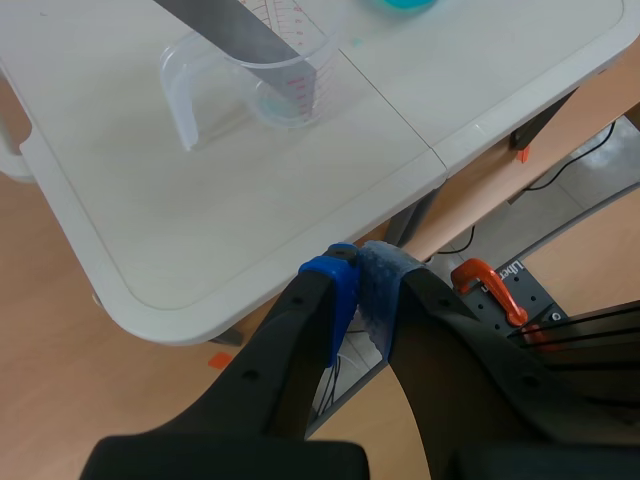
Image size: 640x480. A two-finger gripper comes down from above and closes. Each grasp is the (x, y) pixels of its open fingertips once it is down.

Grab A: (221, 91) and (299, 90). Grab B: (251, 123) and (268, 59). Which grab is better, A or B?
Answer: B

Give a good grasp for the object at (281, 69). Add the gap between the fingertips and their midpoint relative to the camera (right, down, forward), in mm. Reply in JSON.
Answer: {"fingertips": [[232, 107], [328, 61]], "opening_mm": 76, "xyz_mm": [-30, -114, 272]}

